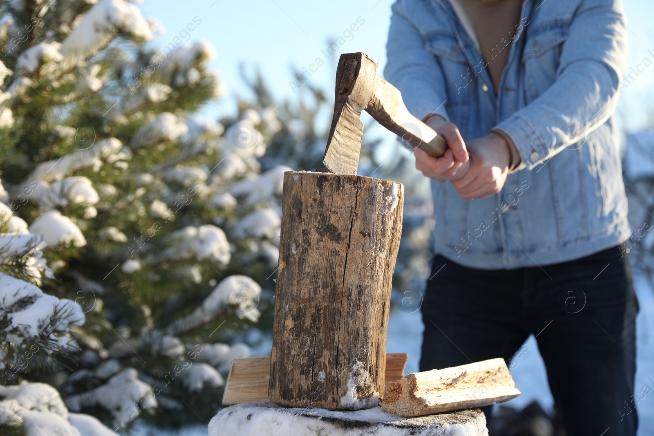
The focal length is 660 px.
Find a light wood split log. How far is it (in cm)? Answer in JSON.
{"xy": [450, 390], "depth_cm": 93.6}
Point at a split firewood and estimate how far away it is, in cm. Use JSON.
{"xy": [259, 378], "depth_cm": 101.7}
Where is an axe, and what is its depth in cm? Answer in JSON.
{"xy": [379, 106], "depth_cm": 97.2}
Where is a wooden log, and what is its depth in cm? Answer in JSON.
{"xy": [333, 289], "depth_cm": 90.7}
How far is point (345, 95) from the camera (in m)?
0.934
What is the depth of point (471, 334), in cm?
126.3
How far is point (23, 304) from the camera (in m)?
1.059
